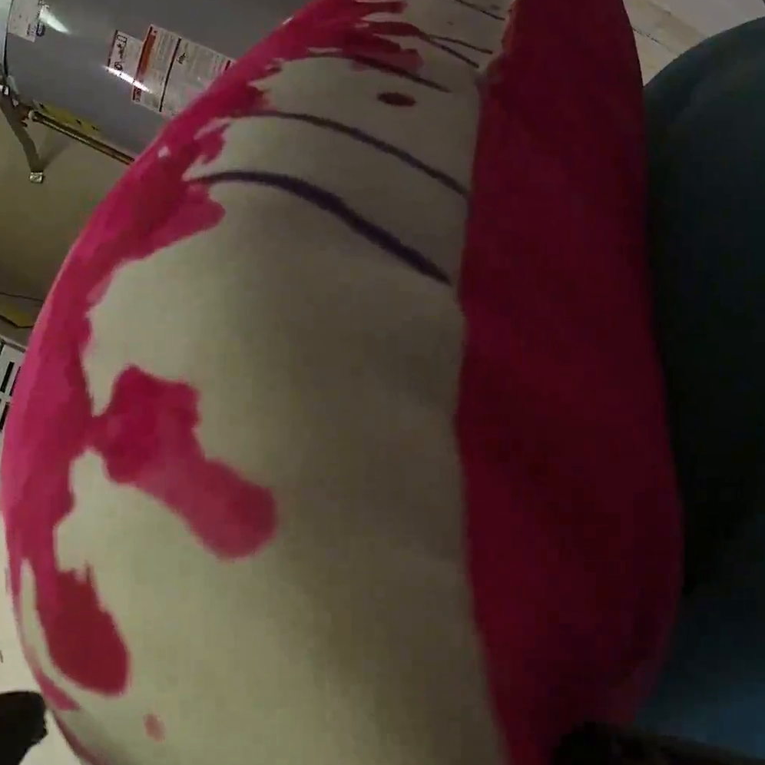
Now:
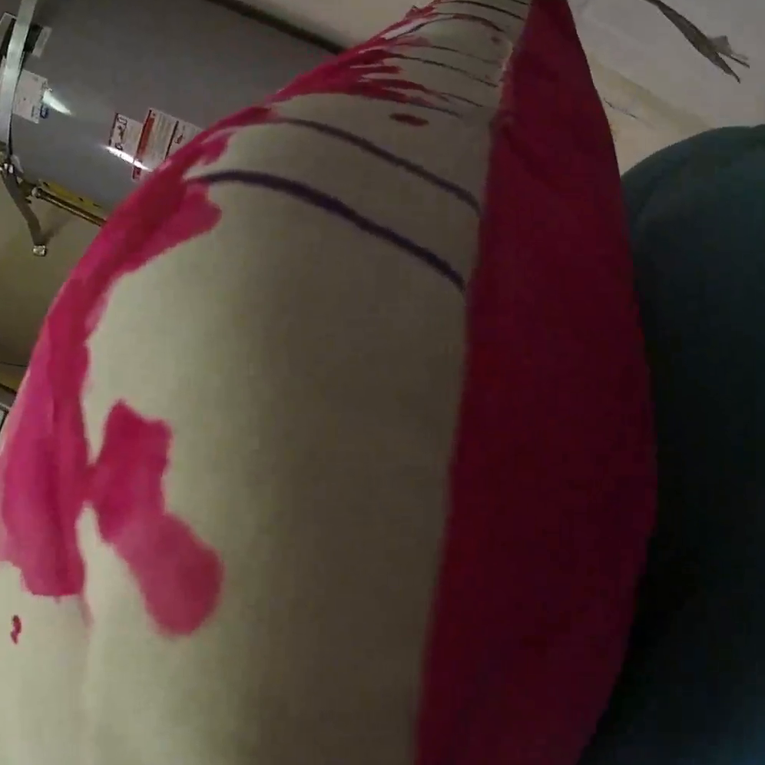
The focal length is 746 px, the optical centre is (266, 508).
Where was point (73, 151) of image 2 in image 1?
[70, 71]
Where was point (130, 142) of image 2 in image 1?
[130, 61]
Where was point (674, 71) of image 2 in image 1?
out of view
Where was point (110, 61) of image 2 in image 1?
out of view
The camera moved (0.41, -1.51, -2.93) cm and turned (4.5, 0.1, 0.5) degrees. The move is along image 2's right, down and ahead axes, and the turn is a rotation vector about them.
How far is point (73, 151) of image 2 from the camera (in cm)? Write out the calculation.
Match in image 1: (70, 71)
Lens distortion: too large to triangulate
Depth by eye ≈ 184.7 cm
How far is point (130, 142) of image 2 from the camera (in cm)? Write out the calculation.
Match in image 1: (130, 61)
Lens distortion: too large to triangulate
Depth by eye ≈ 179.4 cm
